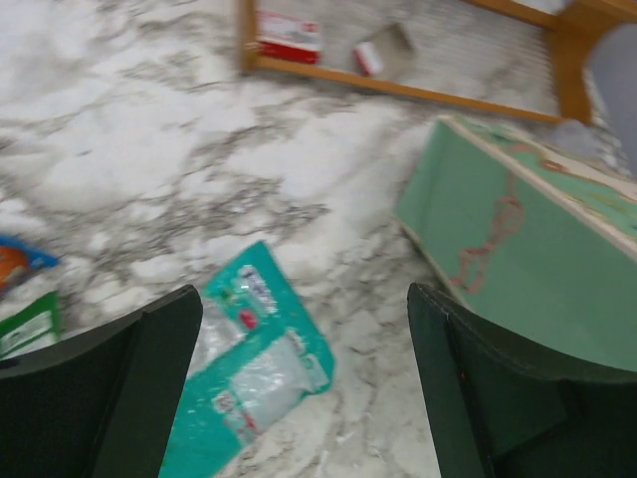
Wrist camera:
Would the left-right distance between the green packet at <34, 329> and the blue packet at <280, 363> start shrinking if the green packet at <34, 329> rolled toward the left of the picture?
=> no
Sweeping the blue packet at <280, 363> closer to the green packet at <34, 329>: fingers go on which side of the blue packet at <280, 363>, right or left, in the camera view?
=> right
